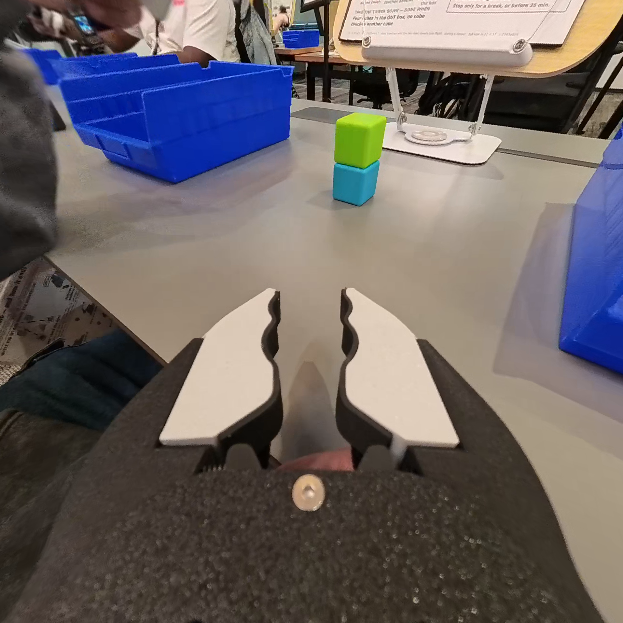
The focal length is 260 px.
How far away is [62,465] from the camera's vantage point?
219 mm

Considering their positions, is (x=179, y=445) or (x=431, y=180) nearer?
(x=179, y=445)

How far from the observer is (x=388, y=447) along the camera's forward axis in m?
0.064

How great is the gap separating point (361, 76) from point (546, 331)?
290.3 centimetres

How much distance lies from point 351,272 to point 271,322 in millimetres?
152

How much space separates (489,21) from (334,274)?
1.229 feet

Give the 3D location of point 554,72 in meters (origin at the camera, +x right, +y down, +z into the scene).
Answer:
(0.280, -0.275, 0.303)

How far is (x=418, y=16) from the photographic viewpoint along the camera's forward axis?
0.345 m

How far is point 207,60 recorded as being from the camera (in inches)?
41.55

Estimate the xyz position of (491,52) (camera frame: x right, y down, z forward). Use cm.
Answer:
(21.0, -30.4, 30.8)

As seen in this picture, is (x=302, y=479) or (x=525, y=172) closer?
(x=302, y=479)

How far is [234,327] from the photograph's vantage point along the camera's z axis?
9.8 centimetres

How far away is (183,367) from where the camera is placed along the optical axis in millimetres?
81

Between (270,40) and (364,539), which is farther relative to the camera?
(270,40)

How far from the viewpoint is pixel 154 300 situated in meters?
0.218

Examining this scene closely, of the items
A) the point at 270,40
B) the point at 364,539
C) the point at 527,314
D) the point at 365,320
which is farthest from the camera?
the point at 270,40

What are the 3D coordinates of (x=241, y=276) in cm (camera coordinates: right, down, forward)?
(-6.4, -3.1, 23.7)

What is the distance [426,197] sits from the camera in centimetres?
33.8

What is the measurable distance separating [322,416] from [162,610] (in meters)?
0.120

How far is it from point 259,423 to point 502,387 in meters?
0.162

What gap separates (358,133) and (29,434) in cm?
42.5

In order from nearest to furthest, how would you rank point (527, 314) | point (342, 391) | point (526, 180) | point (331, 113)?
point (342, 391), point (527, 314), point (526, 180), point (331, 113)

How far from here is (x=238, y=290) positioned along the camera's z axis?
22.4 cm
